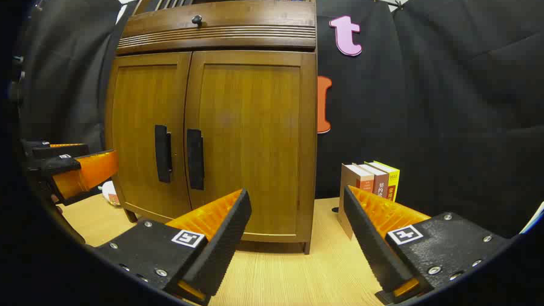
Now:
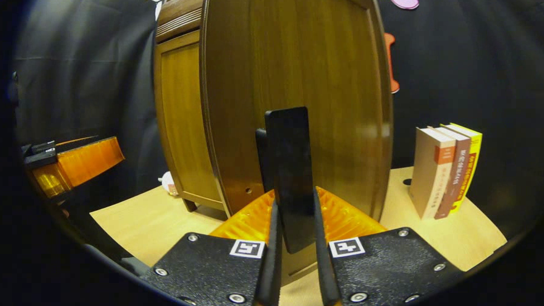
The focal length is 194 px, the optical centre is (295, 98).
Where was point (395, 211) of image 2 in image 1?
[324, 234]
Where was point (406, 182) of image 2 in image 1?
[334, 210]
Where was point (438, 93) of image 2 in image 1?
[366, 133]
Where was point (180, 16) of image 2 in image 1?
[144, 33]
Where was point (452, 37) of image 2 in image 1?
[387, 83]
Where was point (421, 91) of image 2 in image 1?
[350, 130]
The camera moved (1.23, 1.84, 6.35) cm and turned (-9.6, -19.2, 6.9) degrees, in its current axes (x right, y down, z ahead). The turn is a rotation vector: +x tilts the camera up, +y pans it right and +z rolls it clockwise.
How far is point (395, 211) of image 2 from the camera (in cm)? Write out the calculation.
Match in image 1: (324, 234)
Lens distortion: too large to triangulate
Depth by eye ≈ 43.6 cm
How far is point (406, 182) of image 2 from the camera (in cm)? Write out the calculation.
Match in image 1: (334, 210)
Lens distortion: too large to triangulate
Depth by eye ≈ 60.4 cm
